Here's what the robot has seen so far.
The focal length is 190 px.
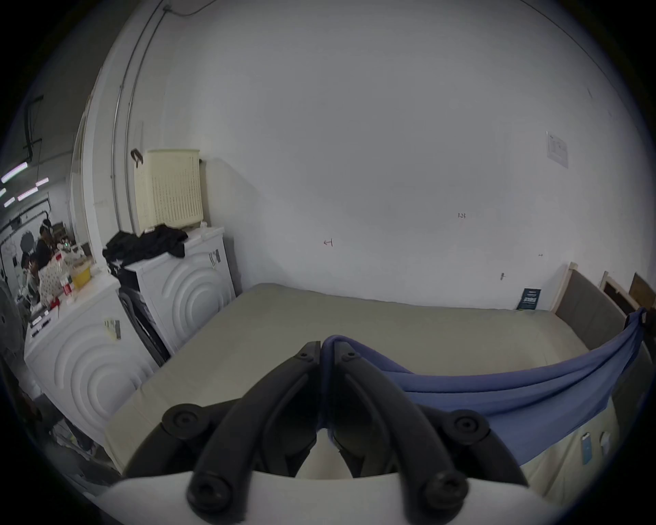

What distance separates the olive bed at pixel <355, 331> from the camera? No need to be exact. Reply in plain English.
Seen from the camera, the olive bed at pixel <355, 331> lies at a depth of 751 millimeters.
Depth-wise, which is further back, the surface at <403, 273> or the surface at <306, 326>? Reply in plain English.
Measured from the camera, the farther of the surface at <403, 273> and the surface at <306, 326> is the surface at <403, 273>.
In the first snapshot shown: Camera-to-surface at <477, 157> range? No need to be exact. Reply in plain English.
From where the picture was taken, the surface at <477, 157> is about 618 millimeters away.
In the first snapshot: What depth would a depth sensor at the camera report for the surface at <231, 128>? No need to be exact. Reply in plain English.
The distance from the camera to the surface at <231, 128> comes out to 852 millimeters.
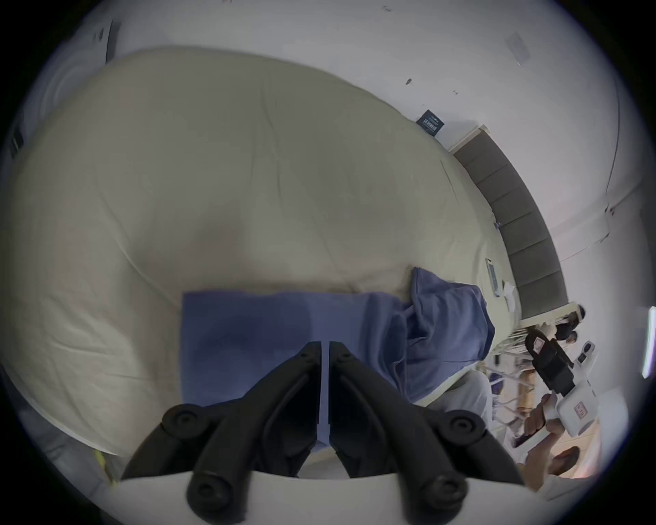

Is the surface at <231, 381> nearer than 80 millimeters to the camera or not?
nope
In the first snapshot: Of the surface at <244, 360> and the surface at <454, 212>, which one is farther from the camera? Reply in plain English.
Between the surface at <454, 212> and the surface at <244, 360>, the one lying at greater depth is the surface at <454, 212>.
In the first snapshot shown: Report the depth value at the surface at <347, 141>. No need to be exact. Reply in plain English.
The distance from the camera to the surface at <347, 141> comes out to 761 millimeters.
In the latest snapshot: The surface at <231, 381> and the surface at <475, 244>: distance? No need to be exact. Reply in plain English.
Going straight from the surface at <231, 381> to the surface at <475, 244> covers 692 millimeters.
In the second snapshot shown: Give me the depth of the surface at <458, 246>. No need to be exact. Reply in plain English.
From the lens, the surface at <458, 246> is about 419 millimeters away.
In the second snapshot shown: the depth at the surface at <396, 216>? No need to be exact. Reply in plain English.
The camera sees the surface at <396, 216> at a depth of 308 millimeters.
